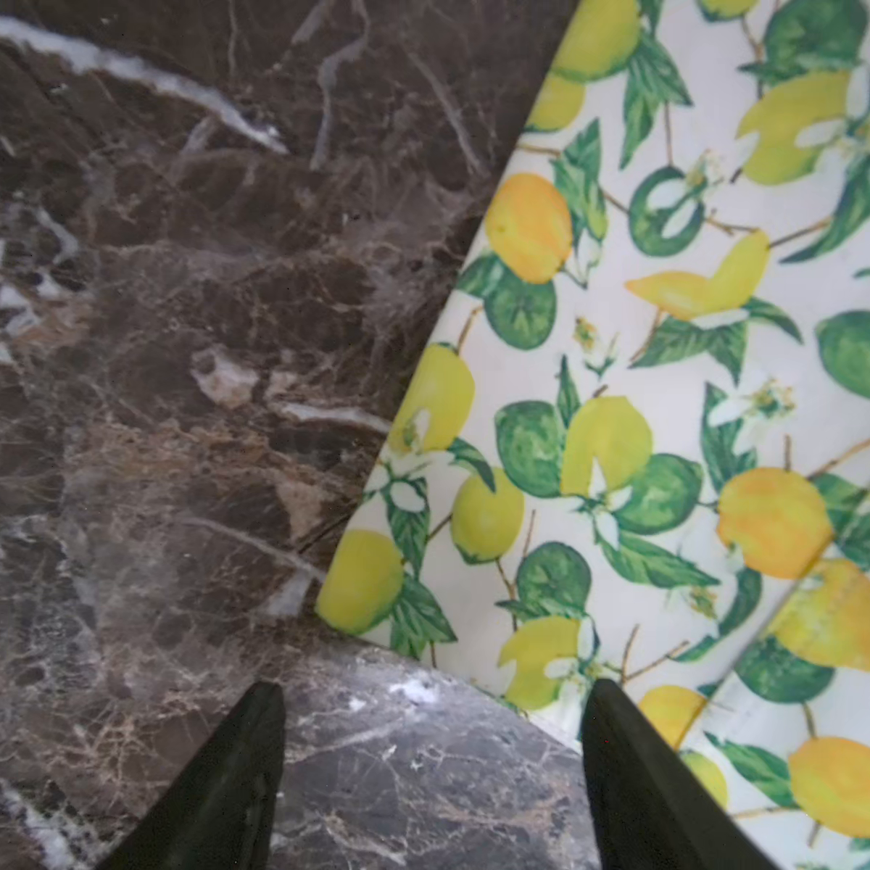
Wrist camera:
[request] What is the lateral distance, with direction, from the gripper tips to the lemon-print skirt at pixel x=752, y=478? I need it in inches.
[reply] Something like 3.0 in to the right.
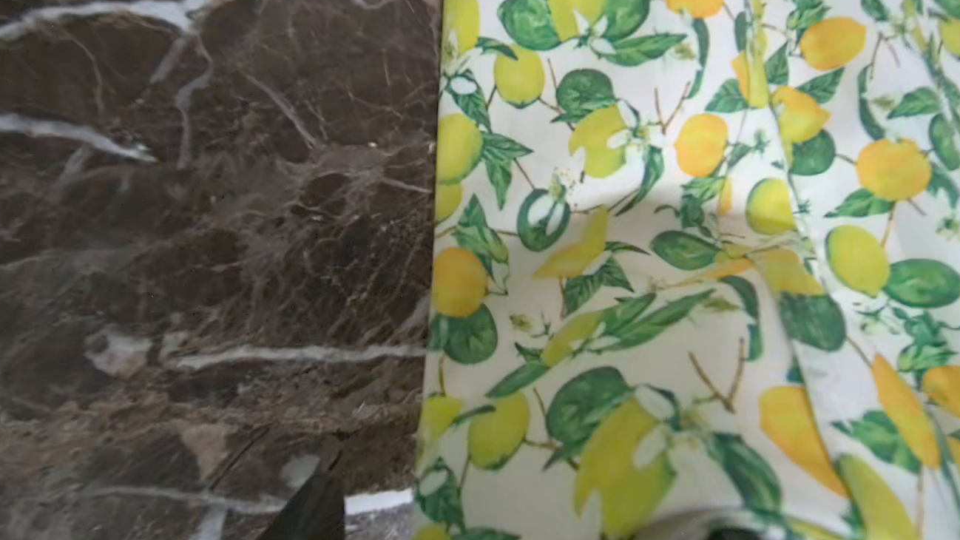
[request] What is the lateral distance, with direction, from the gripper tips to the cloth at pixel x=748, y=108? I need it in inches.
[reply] Something like 3.5 in to the right.
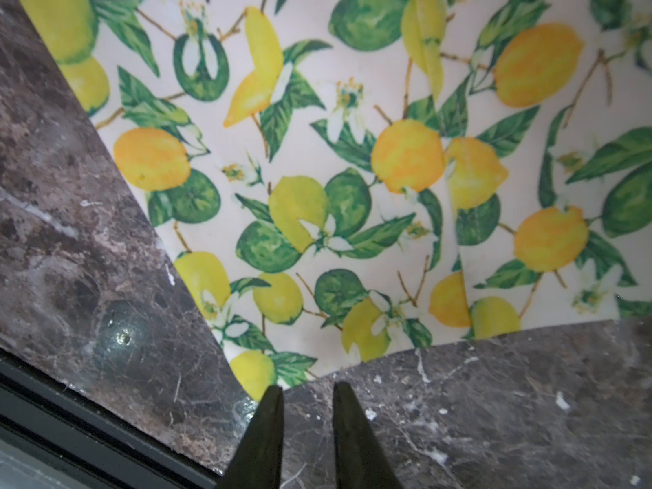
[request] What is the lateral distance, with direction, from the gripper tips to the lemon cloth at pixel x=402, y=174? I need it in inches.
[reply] Something like 1.3 in to the right.
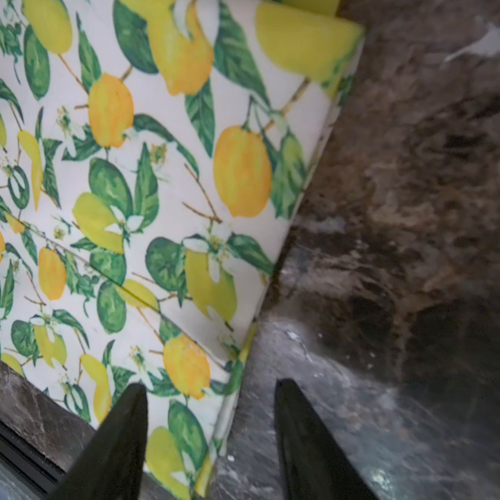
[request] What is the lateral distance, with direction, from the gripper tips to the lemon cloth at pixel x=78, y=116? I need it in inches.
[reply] Something like 2.0 in to the left.
